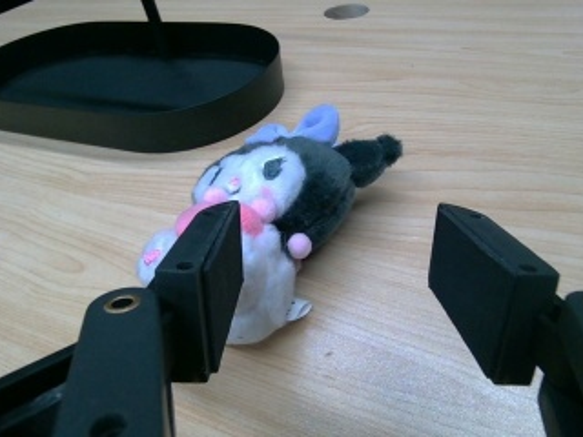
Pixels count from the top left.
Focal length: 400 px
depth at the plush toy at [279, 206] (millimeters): 155
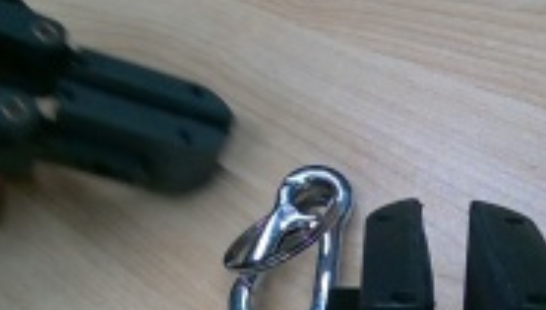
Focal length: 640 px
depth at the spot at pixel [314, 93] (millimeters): 188
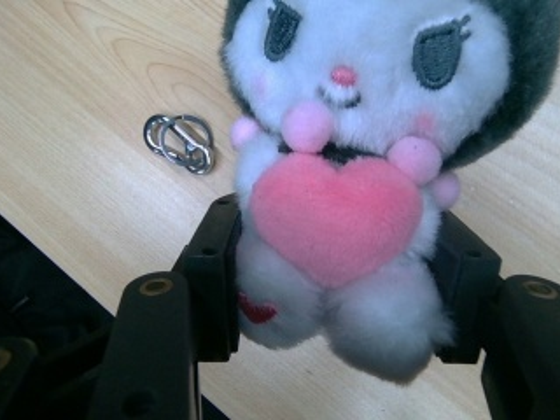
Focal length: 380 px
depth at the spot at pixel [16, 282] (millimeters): 332
